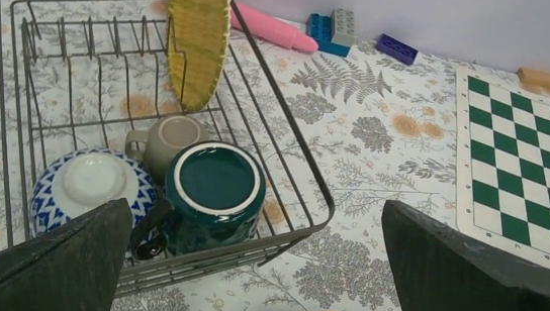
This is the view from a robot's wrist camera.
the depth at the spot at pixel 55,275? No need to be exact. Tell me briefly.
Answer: The spot at pixel 55,275 is at a depth of 9 cm.
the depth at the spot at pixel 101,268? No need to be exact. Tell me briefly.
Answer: The spot at pixel 101,268 is at a depth of 12 cm.
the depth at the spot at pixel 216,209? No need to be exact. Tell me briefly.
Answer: The spot at pixel 216,209 is at a depth of 33 cm.
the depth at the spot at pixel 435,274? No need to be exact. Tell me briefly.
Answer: The spot at pixel 435,274 is at a depth of 11 cm.
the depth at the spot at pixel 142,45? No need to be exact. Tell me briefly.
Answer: The spot at pixel 142,45 is at a depth of 53 cm.
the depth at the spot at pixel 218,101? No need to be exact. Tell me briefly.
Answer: The spot at pixel 218,101 is at a depth of 54 cm.
